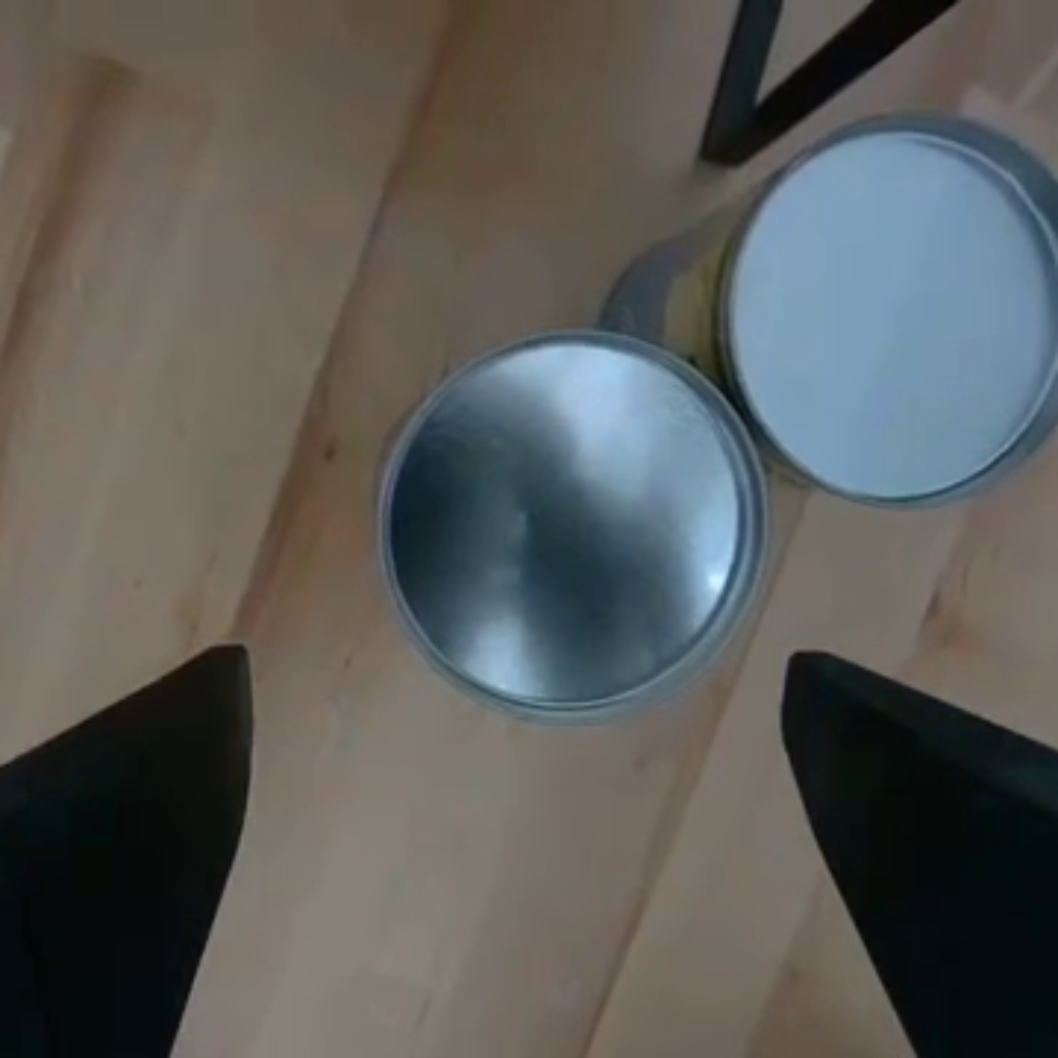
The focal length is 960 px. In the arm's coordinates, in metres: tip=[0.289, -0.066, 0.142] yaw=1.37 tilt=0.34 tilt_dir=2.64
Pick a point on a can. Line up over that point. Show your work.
Can: at (877, 295)
Where the gripper would land: (474, 638)
Offset right in the picture ≈ 0.070 m
Offset up in the picture ≈ 0.060 m
Picture right, in the arm's axes = (cos(yaw), sin(yaw)) = (cos(1.37), sin(1.37)) = (0.199, 0.980)
Picture up, in the arm's axes = (-sin(yaw), cos(yaw)) = (-0.980, 0.199)
Move = offset right · picture right + offset up · picture up = 0.070 · (0.199, 0.980) + 0.060 · (-0.980, 0.199) = (-0.045, 0.081) m
New position = tip + move = (0.289, -0.066) + (-0.045, 0.081) = (0.244, 0.015) m
Distance to move = √((-0.045)² + 0.081²) = 0.093 m
Lined up to begin with (within 0.02 m)? 0.093 ≥ 0.02, so no
